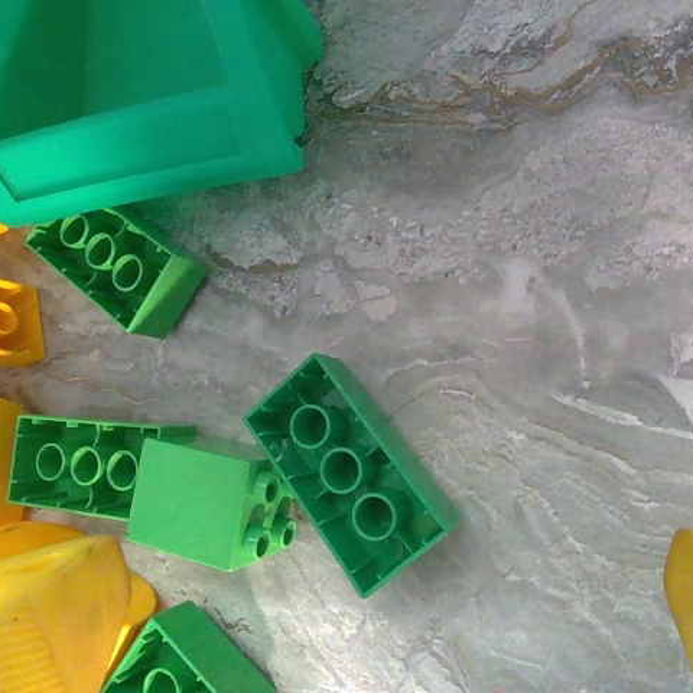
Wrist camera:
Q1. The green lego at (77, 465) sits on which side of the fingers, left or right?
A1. That's left.

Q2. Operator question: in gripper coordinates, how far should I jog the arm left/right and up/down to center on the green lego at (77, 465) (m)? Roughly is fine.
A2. It's 0.11 m left and 0.05 m down in the gripper's frame.

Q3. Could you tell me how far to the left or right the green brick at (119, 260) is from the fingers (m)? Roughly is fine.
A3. Best guess: 0.10 m left.

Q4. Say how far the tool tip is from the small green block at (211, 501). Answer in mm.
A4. I'd put it at 88 mm.

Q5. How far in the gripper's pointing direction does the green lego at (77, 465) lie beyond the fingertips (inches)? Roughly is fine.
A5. Looks like 3 in.

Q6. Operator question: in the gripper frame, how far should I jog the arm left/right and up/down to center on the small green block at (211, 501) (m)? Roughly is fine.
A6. You'd move 0.05 m left and 0.04 m down.

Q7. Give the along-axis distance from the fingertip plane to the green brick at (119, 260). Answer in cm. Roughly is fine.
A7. Looks like 12 cm.

